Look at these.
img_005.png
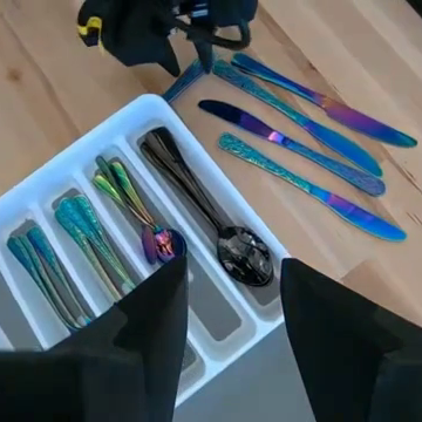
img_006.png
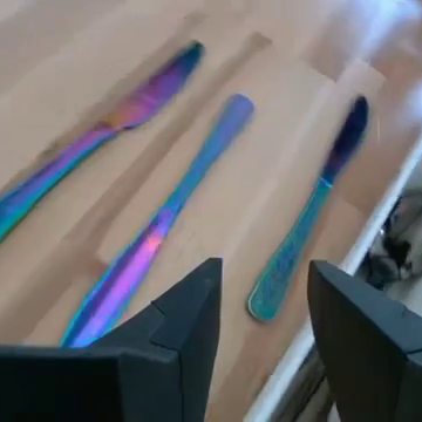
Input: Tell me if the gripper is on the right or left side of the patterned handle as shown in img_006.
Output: left
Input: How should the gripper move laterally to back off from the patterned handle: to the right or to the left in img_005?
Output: left
